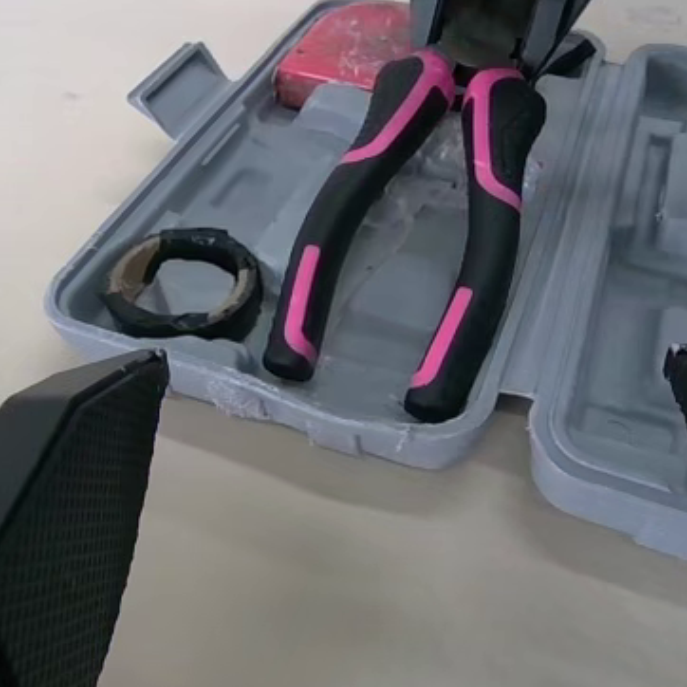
Is the black tape roll at 198,243 less broad than 1 in?
A. Yes B. No
=> B.
Up or down in the image: which way must the tool case at 674,158 move to reach the pliers at 488,16?
A. down B. up
=> B.
Seen from the wrist camera, is moving the black tape roll at 198,243 toward the pliers at 488,16 a move to the right or to the left?
A. right B. left
=> A.
left or right: which way does the black tape roll at 198,243 go to reach the tool case at 674,158?
A. right B. left
=> A.
For the pink bit strip at 437,71 to reach the black tape roll at 198,243, which vertical direction in the image does it need to move?
A. up B. down
=> B.
Toward which side of the frame must the pink bit strip at 437,71 be moved to get to the tool case at 674,158? Pick left or right.
A. left B. right
=> B.
